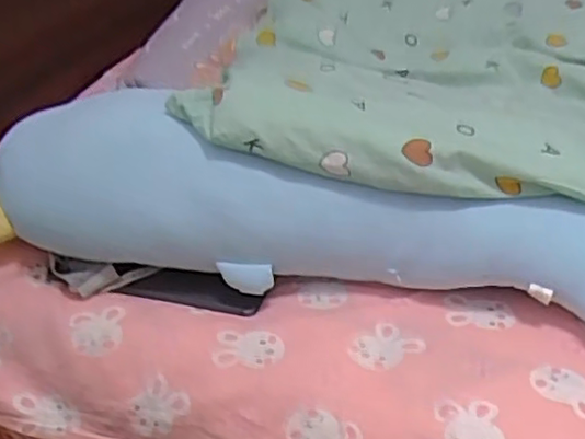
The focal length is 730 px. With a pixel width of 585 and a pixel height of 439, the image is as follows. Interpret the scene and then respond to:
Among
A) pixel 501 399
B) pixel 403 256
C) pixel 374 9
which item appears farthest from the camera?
pixel 374 9

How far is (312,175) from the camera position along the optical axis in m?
0.847

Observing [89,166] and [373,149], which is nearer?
[373,149]

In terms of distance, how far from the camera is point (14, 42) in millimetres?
1333

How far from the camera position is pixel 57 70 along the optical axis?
1405 mm

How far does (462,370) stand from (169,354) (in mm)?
338

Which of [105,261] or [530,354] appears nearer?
[530,354]

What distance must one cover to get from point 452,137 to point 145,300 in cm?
42.8

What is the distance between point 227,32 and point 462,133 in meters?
0.628

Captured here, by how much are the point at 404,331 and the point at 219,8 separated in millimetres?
786

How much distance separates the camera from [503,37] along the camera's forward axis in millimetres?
1253

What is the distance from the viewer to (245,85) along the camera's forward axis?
871mm

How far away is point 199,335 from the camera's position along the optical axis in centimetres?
87.3

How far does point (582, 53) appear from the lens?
1192 millimetres

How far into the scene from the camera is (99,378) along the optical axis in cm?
86.6

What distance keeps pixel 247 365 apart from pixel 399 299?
20.3 centimetres

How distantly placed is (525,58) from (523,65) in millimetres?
16

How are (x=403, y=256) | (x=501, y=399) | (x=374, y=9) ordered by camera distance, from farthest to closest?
1. (x=374, y=9)
2. (x=403, y=256)
3. (x=501, y=399)

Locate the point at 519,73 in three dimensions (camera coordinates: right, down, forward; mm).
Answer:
(373, -239, 1192)

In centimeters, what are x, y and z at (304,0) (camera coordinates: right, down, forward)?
(2.0, -38.3, 128.4)

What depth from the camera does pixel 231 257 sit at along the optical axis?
87.9 centimetres

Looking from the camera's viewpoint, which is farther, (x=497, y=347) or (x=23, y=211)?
(x=23, y=211)

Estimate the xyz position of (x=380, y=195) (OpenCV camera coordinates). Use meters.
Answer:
(0.102, -0.028, 0.843)
